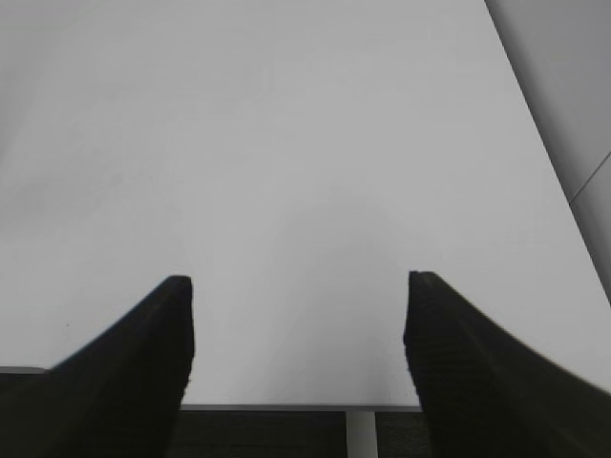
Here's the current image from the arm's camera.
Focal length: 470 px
Q: Let me know the depth of pixel (457, 146). A rough figure will do.
A: 49cm
Q: Checking: how far is pixel (242, 174) from my camera right now? A rough figure will do.
A: 45cm
Q: Let me know the depth of pixel (312, 291). A rough figure will do.
A: 38cm
Q: Please identify which of pixel (123, 122) and pixel (197, 259) is nearest the camera.
A: pixel (197, 259)
